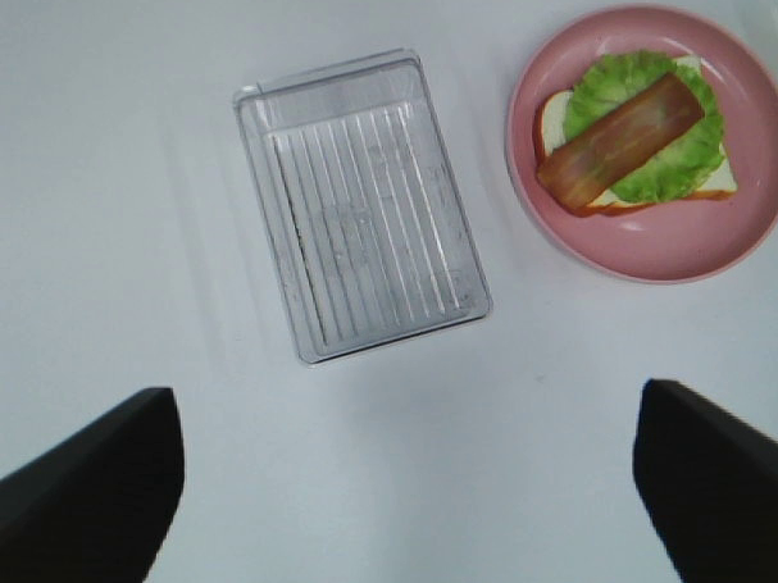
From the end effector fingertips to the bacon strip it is 38 centimetres.
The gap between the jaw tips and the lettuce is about 40 centimetres.
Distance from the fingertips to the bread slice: 42 centimetres.
